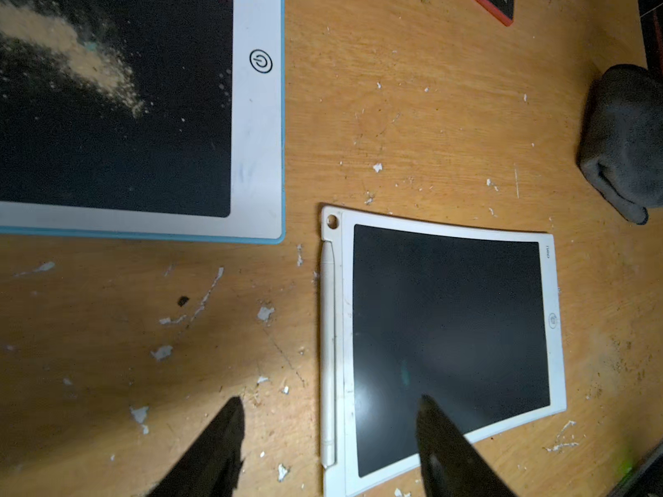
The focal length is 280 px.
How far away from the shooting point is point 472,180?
238mm

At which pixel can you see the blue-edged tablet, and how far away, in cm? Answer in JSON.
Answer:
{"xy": [89, 142], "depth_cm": 12.0}

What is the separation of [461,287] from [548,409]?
5.91 inches

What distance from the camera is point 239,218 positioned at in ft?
0.478

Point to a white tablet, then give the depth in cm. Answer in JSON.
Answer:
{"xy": [450, 328], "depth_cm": 21.0}

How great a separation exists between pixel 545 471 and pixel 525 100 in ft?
1.073

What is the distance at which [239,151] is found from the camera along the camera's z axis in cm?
14.9

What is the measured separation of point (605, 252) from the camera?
338 mm

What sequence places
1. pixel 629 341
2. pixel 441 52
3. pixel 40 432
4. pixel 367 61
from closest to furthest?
pixel 40 432
pixel 367 61
pixel 441 52
pixel 629 341

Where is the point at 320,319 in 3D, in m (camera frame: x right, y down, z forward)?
(-0.007, 0.040, 0.165)

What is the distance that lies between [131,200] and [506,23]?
355 millimetres

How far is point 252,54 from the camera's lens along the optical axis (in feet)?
0.515

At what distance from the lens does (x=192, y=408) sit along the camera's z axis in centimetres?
13.1

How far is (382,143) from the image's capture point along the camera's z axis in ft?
0.646

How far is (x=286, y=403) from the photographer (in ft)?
0.499

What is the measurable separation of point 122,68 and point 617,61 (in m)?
0.594

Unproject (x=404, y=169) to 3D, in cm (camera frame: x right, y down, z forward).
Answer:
(5.3, -5.3, 20.5)

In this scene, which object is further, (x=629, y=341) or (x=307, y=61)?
(x=629, y=341)

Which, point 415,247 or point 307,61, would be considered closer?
point 307,61
